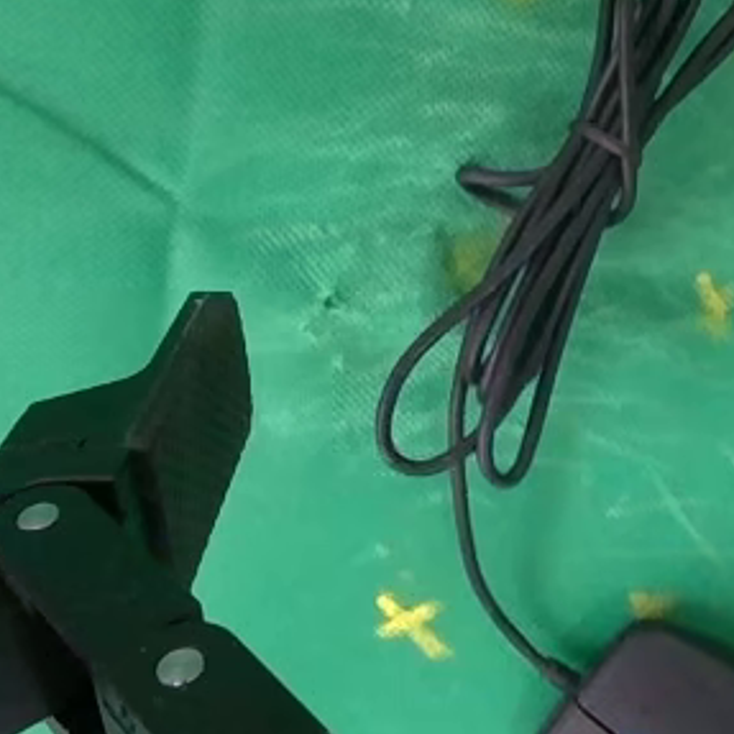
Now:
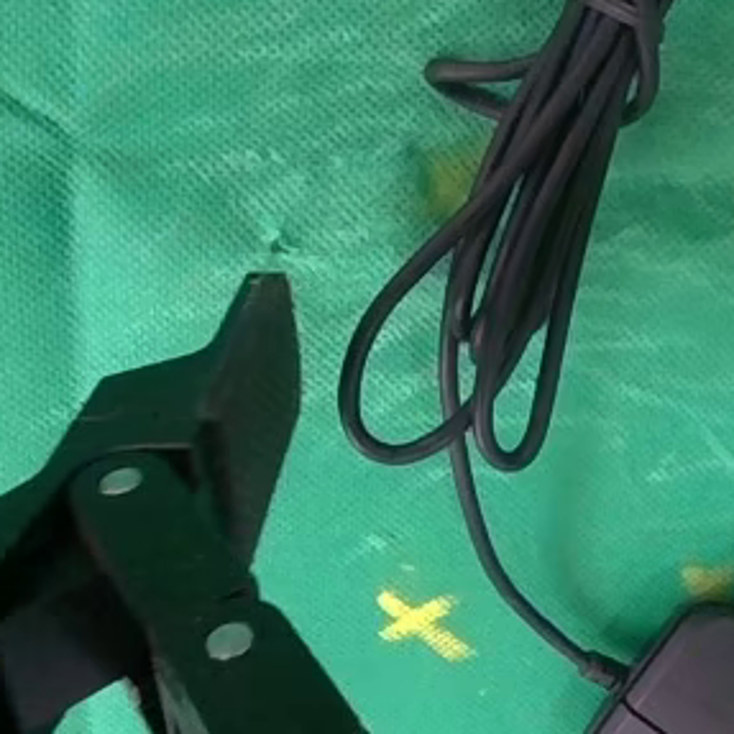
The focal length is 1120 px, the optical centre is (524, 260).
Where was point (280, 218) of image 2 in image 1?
[333, 280]
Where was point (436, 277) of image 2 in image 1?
[455, 334]
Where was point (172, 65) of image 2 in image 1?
[263, 155]
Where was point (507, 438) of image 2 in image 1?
[502, 464]
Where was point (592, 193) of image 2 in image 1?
[580, 276]
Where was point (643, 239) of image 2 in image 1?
[615, 316]
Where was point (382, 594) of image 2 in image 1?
[381, 596]
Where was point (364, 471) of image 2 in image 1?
[379, 487]
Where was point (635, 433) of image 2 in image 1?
[599, 474]
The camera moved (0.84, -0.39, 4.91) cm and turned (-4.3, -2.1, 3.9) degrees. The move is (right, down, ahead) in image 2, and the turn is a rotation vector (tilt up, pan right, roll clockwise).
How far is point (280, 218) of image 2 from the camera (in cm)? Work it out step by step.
In image 1: (333, 280)
Lens distortion: small
With the camera's turn undone = (333, 280) rotated by (4.3, 2.1, -3.9) degrees = (374, 208)
Parallax in x = 374 − 280 = 94 px
Pixels from centre = 374 − 524 = -150 px
Depth = (focal length × move right − pixels from centre × move ahead) ÷ parallax = (1120 × 0.84 − (-150) × 4.91) ÷ 94 = (940.8 − (-736.5)) ÷ 94 = 1677.3 ÷ 94 = 17.8 cm
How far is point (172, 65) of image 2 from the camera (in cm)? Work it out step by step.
In image 1: (263, 155)
Lens distortion: small
With the camera's turn undone = (263, 155) rotated by (4.3, 2.1, -3.9) degrees = (294, 87)
Parallax in x = 294 − 172 = 122 px
Pixels from centre = 294 − 524 = -230 px
Depth = (focal length × move right − pixels from centre × move ahead) ÷ parallax = (1120 × 0.84 − (-230) × 4.91) ÷ 122 = (940.8 − (-1129.3)) ÷ 122 = 2070.1 ÷ 122 = 17.0 cm
